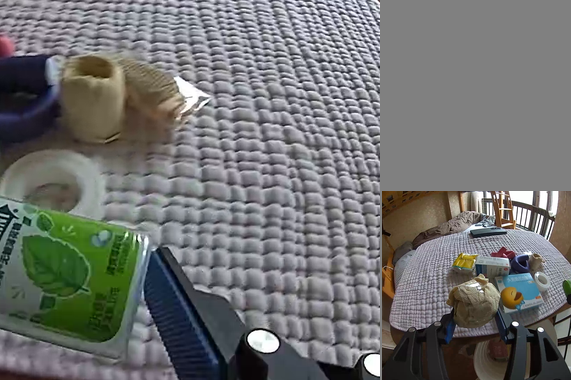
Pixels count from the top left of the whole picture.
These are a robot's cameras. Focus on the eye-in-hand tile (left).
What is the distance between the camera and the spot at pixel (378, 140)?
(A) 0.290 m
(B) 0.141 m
(A) 0.290 m
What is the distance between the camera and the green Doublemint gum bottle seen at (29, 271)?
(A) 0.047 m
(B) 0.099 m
(B) 0.099 m
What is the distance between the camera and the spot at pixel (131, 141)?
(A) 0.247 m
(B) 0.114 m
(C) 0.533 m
(A) 0.247 m
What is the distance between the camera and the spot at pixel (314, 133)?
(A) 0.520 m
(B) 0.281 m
(B) 0.281 m
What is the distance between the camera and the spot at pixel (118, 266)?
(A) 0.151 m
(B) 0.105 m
(B) 0.105 m
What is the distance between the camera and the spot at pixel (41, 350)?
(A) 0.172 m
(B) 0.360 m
(A) 0.172 m
